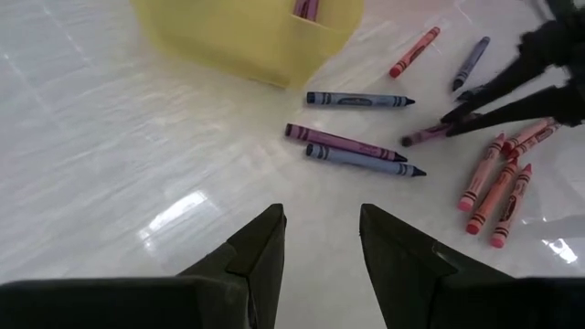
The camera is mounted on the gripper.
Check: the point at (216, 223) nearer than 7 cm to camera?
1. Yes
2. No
2.
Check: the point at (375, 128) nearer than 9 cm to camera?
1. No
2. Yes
1.
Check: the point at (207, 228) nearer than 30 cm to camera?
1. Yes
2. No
1.
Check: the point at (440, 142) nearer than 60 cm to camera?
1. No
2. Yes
2.
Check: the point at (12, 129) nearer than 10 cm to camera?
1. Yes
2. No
2.
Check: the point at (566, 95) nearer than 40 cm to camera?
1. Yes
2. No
1.
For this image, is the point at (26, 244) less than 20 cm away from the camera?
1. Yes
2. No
1.
